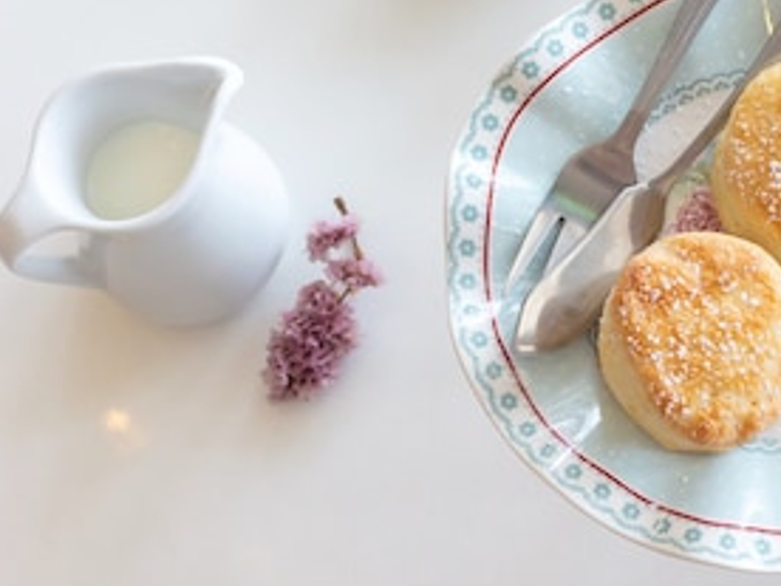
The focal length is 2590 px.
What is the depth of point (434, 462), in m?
0.76
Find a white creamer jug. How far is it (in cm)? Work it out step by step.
Pixel: (148, 193)
Opposite edges: (29, 157), (284, 236)
Size in the image = √((284 - 29)² + (236 - 157)²) = 267 px
True size ≈ 7.5 cm
Distance from the camera = focal length × true size / size in the image = 2590 × 7.5 / 267 = 72.8 cm
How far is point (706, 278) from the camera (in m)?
0.70
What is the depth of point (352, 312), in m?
0.76
